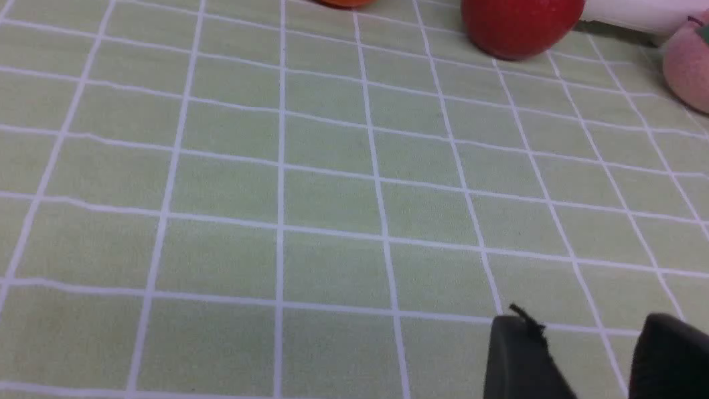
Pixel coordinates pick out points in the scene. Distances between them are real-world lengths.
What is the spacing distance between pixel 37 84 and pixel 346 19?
0.661 ft

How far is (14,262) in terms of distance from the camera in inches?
8.37

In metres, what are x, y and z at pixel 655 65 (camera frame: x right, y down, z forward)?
(0.242, -0.107, 0.491)

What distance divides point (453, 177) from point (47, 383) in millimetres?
211

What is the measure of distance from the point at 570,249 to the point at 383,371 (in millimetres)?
133

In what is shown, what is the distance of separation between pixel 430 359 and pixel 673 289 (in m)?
0.15

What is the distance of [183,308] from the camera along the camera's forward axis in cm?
21.9

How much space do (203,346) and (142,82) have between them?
0.15 m

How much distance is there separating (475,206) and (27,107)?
21.4cm

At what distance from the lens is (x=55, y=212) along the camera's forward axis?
0.23m

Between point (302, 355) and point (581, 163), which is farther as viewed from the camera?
point (581, 163)

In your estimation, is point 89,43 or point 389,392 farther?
point 89,43

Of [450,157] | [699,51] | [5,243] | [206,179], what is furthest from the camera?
[699,51]

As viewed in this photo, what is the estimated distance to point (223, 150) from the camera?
0.931 feet

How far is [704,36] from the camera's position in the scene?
40.3 cm

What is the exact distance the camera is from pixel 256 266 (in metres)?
0.24

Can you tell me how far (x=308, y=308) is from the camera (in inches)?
9.24

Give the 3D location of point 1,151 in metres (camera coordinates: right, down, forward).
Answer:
(-0.143, -0.019, 0.246)

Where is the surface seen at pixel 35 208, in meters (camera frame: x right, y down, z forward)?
(-0.122, 0.003, 0.231)

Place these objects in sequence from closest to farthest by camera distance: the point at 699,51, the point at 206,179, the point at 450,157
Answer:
the point at 206,179 < the point at 450,157 < the point at 699,51

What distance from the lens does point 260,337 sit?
0.720ft

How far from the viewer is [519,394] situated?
0.09 meters

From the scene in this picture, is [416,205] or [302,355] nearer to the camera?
[302,355]
